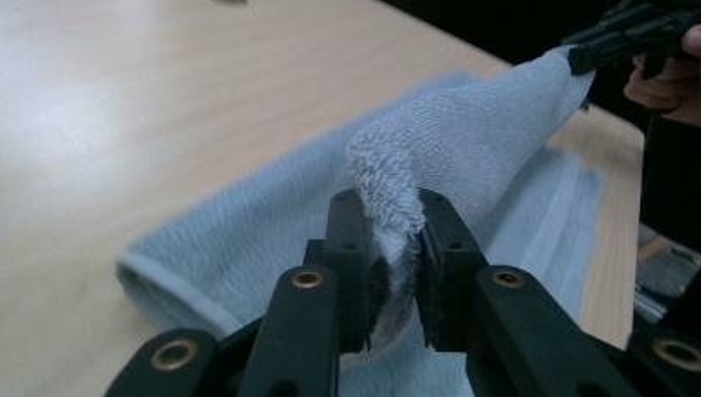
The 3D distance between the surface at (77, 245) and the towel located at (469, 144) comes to 8 in.
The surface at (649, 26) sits 12 in from the camera.
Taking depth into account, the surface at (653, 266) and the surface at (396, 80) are 57 in apart.
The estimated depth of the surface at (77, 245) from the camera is 7 in.
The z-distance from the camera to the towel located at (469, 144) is 7 in.
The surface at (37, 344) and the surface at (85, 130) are 6 in apart.
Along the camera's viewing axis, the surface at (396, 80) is 17 in out.
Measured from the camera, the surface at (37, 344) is 6 in away.
